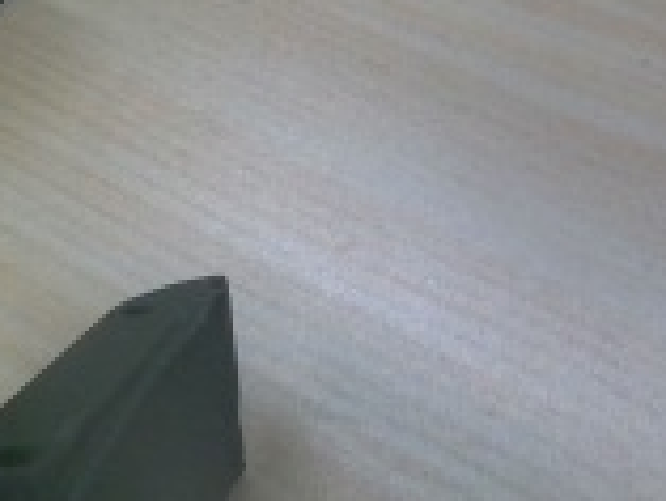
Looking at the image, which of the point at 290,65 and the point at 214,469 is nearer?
the point at 214,469

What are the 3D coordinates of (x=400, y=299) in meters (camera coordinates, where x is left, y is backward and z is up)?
(-0.009, -0.113, -0.006)

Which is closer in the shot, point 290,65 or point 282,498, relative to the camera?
point 282,498

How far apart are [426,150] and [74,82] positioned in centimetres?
5.1

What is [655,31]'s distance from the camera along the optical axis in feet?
0.401

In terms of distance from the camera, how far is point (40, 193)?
0.427ft

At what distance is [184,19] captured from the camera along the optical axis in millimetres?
138

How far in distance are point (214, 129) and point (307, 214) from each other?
0.062ft

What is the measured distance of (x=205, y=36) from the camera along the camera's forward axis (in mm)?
136

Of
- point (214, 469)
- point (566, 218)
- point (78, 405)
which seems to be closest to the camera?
point (78, 405)

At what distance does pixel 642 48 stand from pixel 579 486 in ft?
0.198

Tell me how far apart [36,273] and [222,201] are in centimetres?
2.5

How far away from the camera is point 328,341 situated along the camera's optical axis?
0.113m

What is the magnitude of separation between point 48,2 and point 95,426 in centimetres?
9.3

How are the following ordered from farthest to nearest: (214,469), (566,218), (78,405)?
(566,218) > (214,469) > (78,405)

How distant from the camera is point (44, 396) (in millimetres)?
72

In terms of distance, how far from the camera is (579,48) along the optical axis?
12.4cm

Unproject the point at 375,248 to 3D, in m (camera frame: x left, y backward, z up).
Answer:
(-0.006, -0.117, 0.000)

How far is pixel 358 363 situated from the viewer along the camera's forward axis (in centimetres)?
11.1

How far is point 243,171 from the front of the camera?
126 mm

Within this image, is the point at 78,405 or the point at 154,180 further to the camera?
the point at 154,180

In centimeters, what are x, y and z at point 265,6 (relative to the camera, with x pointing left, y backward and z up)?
(0.9, -13.7, 3.5)
